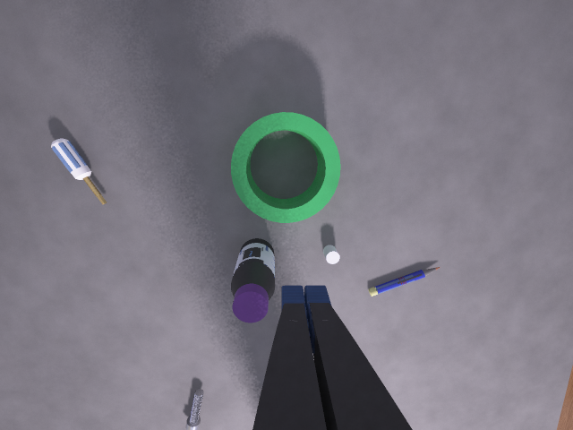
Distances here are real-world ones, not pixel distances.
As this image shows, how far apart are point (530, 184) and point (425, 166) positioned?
5.26 inches

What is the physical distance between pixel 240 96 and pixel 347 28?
127 millimetres

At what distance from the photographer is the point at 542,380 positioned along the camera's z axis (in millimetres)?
413

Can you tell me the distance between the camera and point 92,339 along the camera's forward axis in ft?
1.164

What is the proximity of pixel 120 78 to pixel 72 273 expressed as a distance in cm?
23.2

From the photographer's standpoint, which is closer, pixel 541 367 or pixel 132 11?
pixel 132 11

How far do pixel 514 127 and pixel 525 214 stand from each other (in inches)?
4.30

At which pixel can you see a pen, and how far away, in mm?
[400, 281], 345 mm

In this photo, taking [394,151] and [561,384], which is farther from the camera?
[561,384]

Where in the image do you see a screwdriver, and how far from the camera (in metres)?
(74, 164), 0.281 metres

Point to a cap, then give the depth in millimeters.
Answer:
(331, 254), 319 millimeters

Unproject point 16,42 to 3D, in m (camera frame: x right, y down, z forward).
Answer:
(-0.259, -0.166, 0.264)

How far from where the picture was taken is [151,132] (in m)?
0.292

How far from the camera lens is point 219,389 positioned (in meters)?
0.387

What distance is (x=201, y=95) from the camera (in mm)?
285

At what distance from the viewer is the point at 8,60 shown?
26.8 cm

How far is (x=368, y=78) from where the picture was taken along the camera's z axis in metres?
0.289

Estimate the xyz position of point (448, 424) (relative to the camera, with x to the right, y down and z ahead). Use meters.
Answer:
(0.251, 0.325, 0.427)

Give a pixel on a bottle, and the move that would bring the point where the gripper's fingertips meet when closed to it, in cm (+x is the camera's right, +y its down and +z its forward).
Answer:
(253,280), offset (-3.7, 2.4, 12.1)

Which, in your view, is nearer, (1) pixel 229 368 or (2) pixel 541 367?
(1) pixel 229 368

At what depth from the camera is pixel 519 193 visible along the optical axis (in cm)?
33.2

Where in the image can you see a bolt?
[194, 416]
